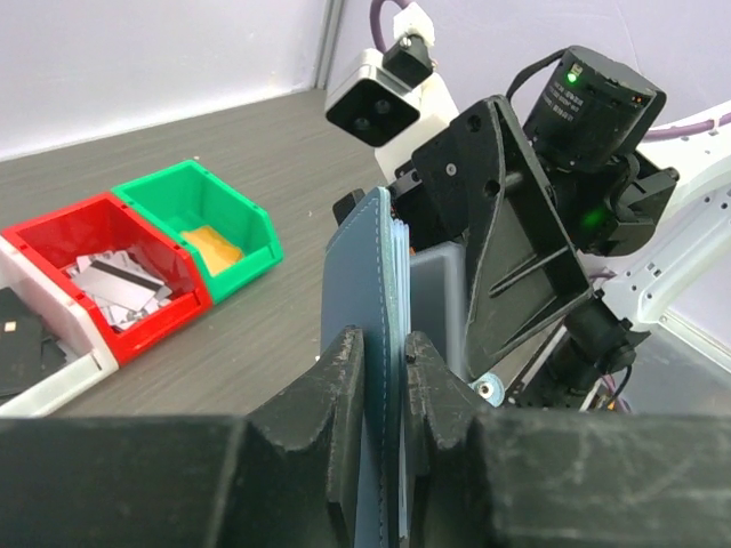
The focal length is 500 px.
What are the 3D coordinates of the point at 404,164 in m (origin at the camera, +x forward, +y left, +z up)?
(0.282, -0.023, 0.062)

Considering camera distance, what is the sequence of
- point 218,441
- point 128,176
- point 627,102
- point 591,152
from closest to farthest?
point 218,441 → point 627,102 → point 591,152 → point 128,176

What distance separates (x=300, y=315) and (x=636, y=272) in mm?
398

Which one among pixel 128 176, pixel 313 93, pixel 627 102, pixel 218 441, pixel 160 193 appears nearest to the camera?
pixel 218 441

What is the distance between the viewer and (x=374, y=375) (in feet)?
0.422

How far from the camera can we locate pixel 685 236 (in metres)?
0.491

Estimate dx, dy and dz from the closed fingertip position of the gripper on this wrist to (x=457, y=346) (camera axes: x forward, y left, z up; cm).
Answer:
(3.0, -2.9, -0.8)

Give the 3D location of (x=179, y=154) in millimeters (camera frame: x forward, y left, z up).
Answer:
(804, 297, 191)

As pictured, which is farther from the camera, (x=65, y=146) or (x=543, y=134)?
(x=65, y=146)

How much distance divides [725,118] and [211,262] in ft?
1.829

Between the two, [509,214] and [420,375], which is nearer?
[420,375]

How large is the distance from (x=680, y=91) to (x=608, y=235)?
532 mm

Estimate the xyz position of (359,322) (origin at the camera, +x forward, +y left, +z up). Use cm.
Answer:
(14.2, 0.2, -1.4)

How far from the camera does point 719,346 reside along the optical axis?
0.791m

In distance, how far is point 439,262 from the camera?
7.66 inches

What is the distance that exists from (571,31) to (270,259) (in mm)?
581

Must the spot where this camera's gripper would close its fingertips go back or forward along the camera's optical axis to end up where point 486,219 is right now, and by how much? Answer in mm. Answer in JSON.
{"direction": "forward", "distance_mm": 54}

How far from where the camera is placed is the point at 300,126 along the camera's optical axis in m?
0.964

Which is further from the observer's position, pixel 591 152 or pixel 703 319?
pixel 703 319

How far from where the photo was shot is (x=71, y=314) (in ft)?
1.540

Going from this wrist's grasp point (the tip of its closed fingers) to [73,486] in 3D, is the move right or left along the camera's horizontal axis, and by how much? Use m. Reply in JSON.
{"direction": "left", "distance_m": 0.023}

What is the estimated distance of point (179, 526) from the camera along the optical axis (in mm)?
30

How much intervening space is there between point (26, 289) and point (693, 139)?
2.012 feet

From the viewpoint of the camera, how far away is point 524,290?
0.210 metres

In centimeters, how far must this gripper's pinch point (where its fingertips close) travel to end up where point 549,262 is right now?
10.4

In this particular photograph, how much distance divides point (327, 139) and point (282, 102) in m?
0.146

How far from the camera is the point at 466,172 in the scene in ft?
0.714
